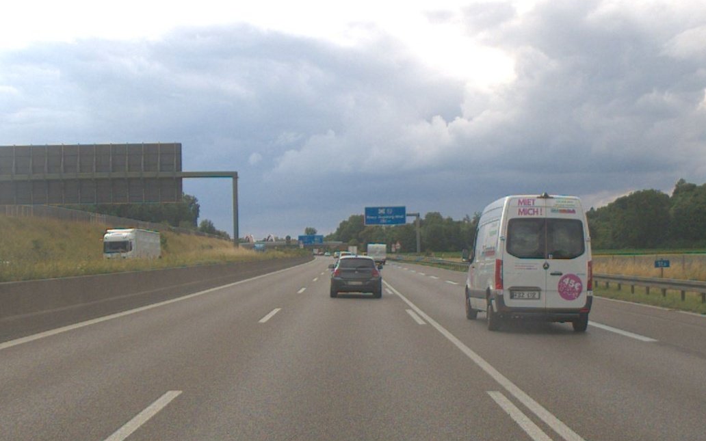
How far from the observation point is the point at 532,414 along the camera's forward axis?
411 inches

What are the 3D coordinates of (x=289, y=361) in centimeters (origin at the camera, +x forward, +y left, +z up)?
(1547, 90, -188)

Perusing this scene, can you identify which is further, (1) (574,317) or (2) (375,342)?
(1) (574,317)

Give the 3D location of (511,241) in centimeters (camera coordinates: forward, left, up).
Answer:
(2062, -297, -36)

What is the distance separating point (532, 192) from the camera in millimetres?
20765

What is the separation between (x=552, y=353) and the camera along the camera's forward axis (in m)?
17.1

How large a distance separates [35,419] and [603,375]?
7142 mm

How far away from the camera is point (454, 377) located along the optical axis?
45.1 ft

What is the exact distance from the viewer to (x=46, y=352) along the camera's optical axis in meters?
16.7

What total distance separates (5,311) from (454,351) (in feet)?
27.7

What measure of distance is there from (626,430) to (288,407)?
334 centimetres

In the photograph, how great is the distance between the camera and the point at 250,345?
1810 centimetres

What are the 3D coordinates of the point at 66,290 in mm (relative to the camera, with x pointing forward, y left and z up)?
(24552, 6357, -1483)

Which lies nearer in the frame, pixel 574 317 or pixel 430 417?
pixel 430 417

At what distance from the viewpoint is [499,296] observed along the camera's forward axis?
2197 cm

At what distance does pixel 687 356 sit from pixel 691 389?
420 cm

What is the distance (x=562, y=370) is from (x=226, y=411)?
566cm

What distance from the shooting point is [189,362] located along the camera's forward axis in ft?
50.4

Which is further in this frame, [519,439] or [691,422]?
[691,422]

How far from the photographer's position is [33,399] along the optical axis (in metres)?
11.5

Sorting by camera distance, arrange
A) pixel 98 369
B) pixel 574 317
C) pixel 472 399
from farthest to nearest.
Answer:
pixel 574 317 → pixel 98 369 → pixel 472 399

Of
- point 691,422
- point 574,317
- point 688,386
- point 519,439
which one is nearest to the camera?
point 519,439

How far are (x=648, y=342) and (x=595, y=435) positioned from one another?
1008 centimetres
